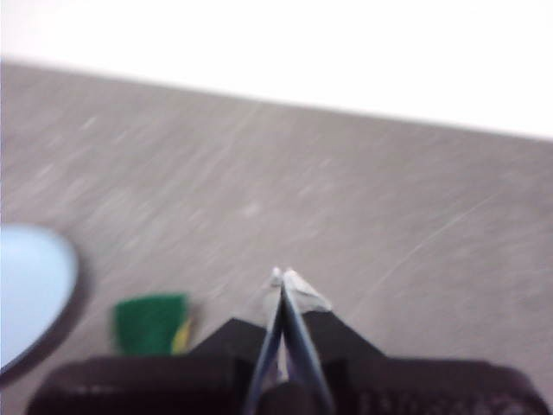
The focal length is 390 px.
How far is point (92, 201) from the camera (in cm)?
52.9
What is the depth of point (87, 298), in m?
0.410
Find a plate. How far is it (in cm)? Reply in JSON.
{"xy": [30, 290], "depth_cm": 41.1}
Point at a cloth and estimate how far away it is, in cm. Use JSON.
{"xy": [153, 324], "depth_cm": 35.0}
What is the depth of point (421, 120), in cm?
75.4
